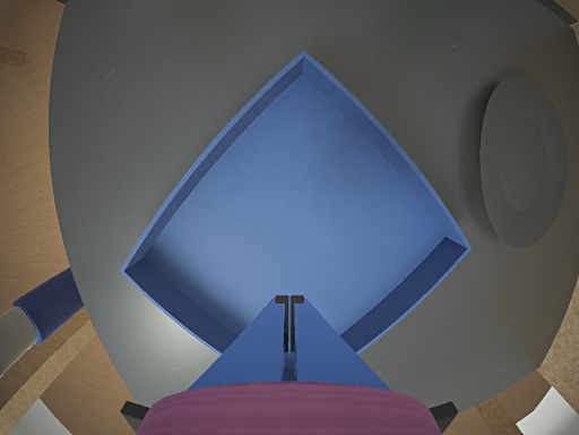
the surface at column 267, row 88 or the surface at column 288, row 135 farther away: The surface at column 288, row 135
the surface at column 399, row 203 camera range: 20 cm
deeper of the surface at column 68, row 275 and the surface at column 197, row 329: The surface at column 68, row 275
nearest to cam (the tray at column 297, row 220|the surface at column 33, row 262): The tray at column 297, row 220
